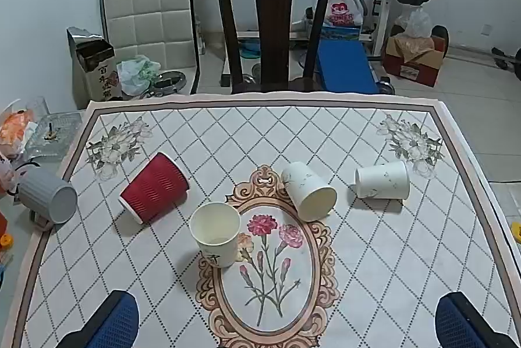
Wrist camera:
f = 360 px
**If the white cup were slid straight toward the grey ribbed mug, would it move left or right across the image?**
left

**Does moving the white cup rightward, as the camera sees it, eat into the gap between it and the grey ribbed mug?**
no

